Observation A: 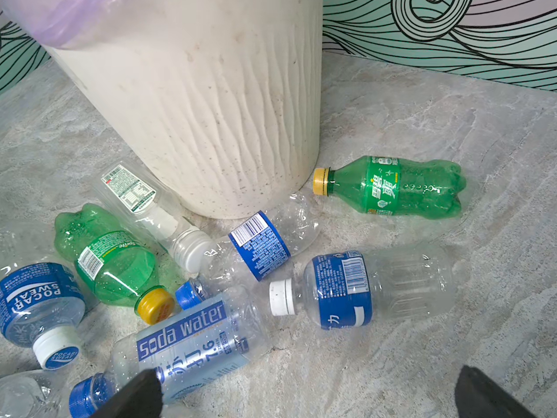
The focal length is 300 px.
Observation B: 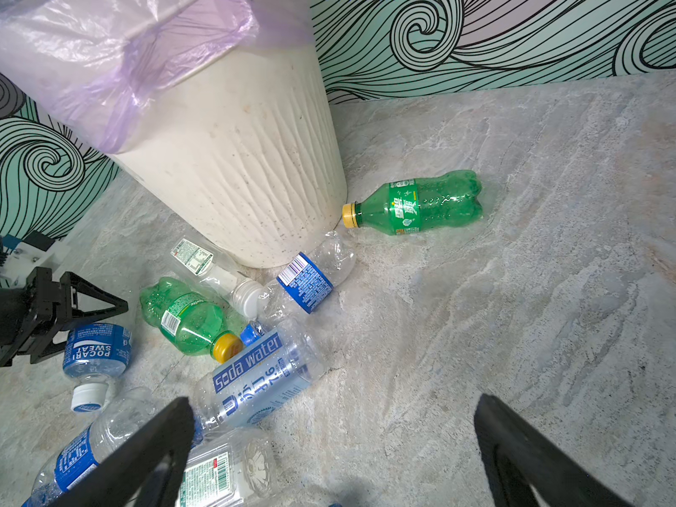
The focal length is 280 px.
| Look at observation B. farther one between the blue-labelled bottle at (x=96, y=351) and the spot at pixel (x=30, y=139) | the spot at pixel (x=30, y=139) |
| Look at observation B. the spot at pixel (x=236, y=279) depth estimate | 354 millimetres |
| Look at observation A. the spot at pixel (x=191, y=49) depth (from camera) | 201 millimetres |
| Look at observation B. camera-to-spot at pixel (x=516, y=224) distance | 335 millimetres |
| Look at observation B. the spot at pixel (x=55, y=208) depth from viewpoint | 625 millimetres |
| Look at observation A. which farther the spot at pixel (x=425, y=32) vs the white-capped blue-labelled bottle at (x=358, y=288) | the spot at pixel (x=425, y=32) |
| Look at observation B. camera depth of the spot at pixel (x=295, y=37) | 238 millimetres |
